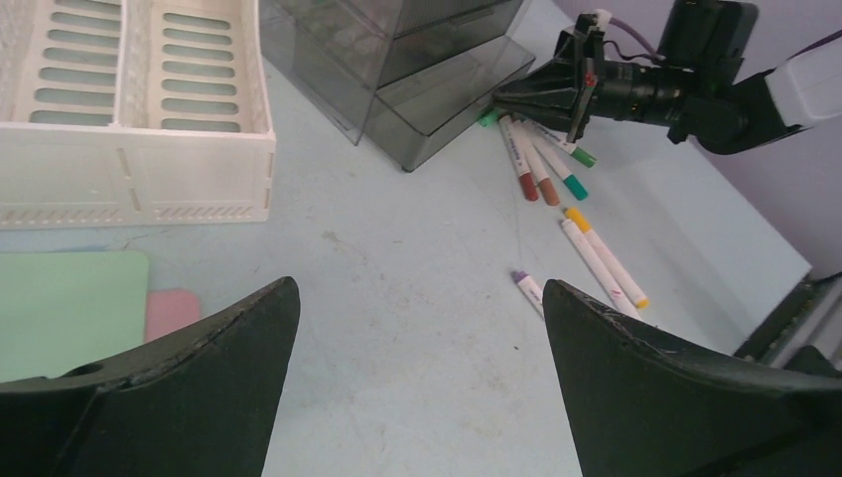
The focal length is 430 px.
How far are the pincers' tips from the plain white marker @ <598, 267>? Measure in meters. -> 0.322 meters
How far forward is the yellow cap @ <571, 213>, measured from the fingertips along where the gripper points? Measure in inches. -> 8.9 inches
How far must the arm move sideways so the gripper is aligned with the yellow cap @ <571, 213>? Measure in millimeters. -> right 159 millimeters
